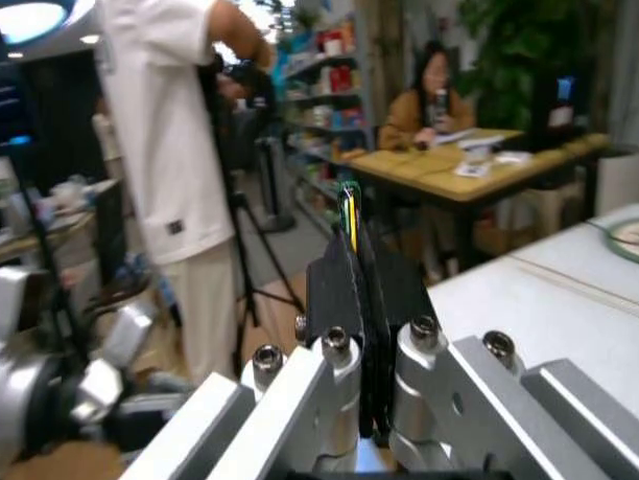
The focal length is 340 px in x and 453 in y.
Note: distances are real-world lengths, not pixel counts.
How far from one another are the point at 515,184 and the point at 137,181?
1.342 m

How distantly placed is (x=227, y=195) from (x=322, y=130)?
252.3 cm

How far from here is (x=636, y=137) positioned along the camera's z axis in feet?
6.999

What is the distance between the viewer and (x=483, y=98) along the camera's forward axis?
99.61 inches

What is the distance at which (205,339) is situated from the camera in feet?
3.654

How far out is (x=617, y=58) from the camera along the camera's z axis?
2094 millimetres

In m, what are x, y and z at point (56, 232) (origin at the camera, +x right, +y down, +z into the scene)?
(-1.695, -0.035, 2.152)

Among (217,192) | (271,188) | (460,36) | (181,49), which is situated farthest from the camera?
(271,188)

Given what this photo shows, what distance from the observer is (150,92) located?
3.051ft

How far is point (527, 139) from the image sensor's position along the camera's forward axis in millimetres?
1478

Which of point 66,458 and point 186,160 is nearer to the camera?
point 186,160

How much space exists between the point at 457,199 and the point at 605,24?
5.429ft

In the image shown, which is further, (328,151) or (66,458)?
(328,151)

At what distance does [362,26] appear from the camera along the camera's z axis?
2873 millimetres

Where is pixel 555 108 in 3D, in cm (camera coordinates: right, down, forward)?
(99.5, -41.5, 141.9)

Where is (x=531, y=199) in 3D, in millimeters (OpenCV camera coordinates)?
(1315, -189, 2090)

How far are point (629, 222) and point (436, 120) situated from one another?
1.411 m

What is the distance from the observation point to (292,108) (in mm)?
4454

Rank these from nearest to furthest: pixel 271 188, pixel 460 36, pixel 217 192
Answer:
pixel 217 192
pixel 460 36
pixel 271 188

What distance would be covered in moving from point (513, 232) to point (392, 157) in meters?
0.992

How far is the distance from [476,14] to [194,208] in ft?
7.774

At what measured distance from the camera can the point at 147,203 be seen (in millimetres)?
1011

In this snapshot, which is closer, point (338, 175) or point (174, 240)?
point (174, 240)
